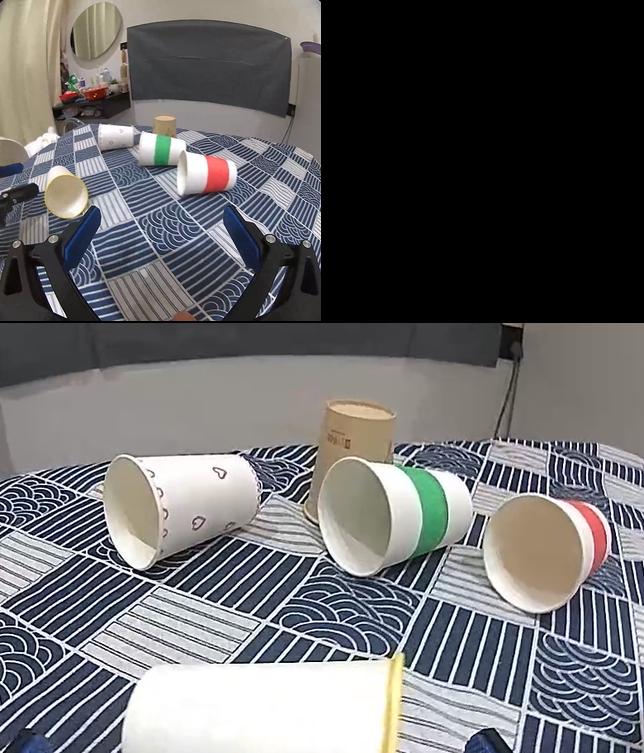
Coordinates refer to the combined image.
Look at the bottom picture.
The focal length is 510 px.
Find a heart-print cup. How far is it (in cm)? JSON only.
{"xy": [173, 514], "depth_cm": 29.6}
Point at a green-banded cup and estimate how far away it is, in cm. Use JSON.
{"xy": [388, 524], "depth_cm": 30.4}
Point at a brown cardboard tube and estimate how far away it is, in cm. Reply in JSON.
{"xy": [353, 440], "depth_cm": 33.3}
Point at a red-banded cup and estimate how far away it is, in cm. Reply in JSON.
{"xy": [545, 548], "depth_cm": 27.9}
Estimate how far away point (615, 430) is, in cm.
79.6
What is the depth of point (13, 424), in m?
0.939
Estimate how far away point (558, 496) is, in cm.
45.0
